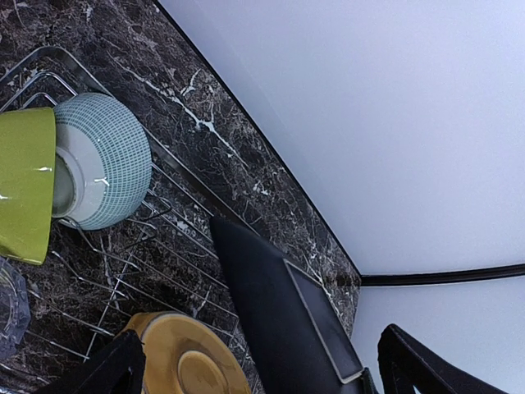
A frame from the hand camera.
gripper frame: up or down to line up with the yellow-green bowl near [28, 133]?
Up.
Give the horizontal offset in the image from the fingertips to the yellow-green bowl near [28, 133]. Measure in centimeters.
Left by 13.5 cm.
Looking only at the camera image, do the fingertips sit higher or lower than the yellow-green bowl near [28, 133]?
Lower.
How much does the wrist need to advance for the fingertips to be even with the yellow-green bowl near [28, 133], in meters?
0.065 m.
